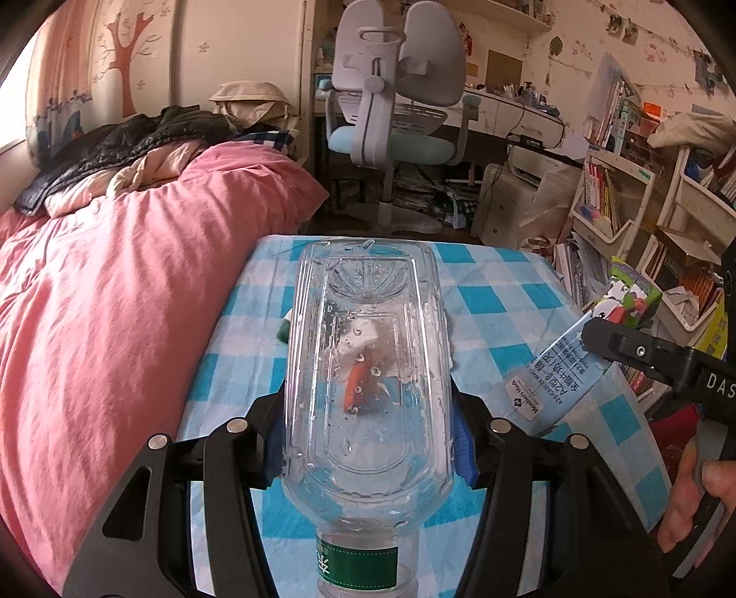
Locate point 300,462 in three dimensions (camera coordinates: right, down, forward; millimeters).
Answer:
(-19, 48, 72)

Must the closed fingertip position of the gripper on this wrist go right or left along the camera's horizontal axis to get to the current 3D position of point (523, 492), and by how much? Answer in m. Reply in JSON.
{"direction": "right", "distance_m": 0.037}

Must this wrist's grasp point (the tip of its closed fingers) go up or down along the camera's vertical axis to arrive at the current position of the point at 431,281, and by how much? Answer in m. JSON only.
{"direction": "up", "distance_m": 0.041}

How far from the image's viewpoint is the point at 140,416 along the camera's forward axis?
0.156 metres

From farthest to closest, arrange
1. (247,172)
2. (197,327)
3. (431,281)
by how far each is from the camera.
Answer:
(247,172) > (197,327) > (431,281)

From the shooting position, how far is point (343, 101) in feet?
2.280

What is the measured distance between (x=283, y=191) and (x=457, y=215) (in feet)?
3.828

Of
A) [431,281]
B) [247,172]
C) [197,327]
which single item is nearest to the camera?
[431,281]

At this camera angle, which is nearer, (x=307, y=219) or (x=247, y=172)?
(x=247, y=172)

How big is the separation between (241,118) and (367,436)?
1.142m

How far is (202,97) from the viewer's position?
2.752ft

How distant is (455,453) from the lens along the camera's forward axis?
76mm

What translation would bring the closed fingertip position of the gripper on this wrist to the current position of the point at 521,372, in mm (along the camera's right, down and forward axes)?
(92, 8, 15)

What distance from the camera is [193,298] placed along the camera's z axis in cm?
26.6

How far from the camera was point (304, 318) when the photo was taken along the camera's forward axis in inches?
3.61

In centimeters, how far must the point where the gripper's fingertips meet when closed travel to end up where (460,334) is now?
19.9

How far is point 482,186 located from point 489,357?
4.155 feet

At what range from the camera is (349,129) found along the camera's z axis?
0.715 metres

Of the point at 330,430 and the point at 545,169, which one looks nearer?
the point at 330,430

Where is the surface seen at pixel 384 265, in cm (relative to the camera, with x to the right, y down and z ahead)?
(0.7, -1.2, 9.7)

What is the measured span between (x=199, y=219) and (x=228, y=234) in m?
0.058

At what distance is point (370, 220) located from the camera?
3.523ft

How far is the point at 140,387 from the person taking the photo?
0.557ft

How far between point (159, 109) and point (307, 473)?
1475 millimetres

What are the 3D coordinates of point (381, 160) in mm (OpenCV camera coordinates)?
(38, -341, 638)

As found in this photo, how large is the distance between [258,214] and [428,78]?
0.524 m

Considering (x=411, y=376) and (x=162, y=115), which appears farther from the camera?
(x=162, y=115)
